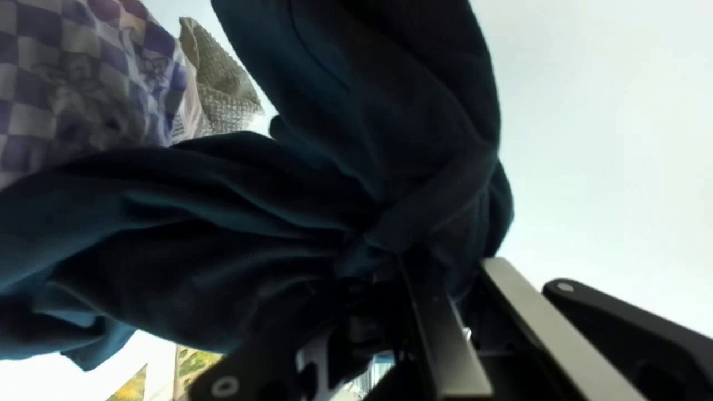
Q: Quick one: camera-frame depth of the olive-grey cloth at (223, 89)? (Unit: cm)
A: 35.9 cm
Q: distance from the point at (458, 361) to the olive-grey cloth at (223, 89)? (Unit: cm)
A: 33.8 cm
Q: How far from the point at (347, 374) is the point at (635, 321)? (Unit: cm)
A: 7.7 cm
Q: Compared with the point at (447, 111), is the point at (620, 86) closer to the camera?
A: no
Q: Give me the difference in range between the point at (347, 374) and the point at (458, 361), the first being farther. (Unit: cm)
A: 3.2 cm
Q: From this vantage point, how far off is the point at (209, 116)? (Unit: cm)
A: 33.8 cm
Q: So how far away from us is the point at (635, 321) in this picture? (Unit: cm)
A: 10.6 cm
